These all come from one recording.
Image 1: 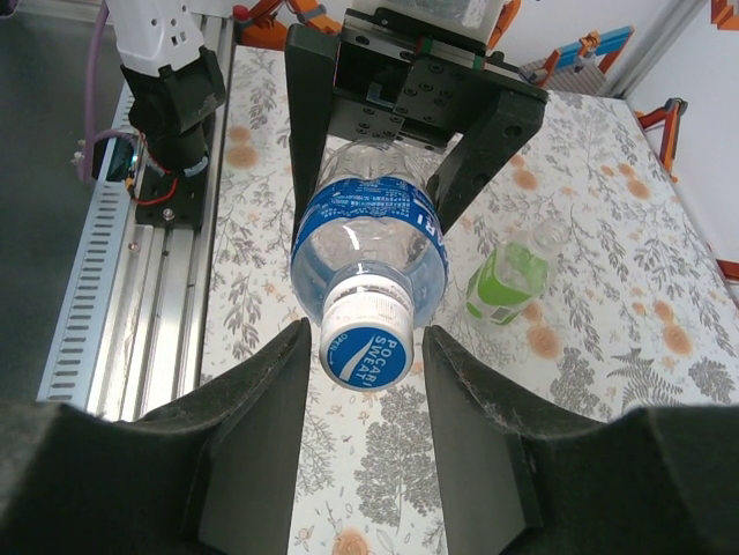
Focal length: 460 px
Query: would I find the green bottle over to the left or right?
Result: right
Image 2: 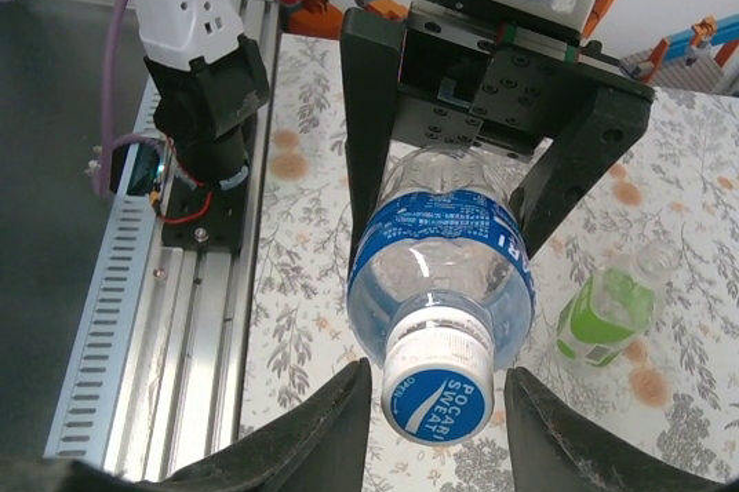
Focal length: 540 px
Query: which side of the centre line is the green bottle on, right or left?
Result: right
